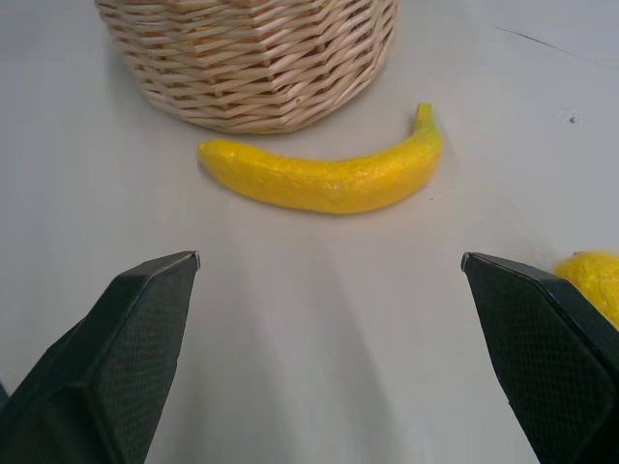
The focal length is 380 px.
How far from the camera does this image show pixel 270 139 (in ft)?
0.870

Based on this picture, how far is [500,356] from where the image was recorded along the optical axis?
0.271ft

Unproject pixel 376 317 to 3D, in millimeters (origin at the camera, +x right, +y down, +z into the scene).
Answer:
(38, 45, 200)

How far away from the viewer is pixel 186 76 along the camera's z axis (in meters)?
0.232

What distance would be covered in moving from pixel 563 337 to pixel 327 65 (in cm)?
19.8

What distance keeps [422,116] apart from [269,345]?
16.7cm

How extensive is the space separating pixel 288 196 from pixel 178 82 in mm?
103

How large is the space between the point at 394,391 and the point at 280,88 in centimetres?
17.7

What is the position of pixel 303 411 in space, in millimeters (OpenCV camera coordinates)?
(-1, 85, 179)

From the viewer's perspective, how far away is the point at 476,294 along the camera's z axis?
0.095m

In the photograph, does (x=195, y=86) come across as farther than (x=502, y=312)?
Yes

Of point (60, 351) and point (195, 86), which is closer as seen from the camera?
point (60, 351)

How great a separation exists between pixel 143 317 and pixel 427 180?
21.0 cm

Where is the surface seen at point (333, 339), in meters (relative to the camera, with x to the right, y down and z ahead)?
(0.015, 0.055, 0.196)

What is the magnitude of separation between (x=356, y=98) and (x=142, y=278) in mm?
242

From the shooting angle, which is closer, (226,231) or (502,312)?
(502,312)

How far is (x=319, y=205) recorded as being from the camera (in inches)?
8.63

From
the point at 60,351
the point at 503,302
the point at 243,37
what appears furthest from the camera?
the point at 243,37

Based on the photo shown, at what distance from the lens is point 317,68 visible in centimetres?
22.2

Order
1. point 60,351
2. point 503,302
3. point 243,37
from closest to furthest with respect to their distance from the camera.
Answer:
point 60,351
point 503,302
point 243,37

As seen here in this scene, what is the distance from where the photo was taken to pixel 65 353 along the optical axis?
2.27 inches

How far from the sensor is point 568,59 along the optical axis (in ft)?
0.960

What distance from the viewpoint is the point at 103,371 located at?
0.056 metres
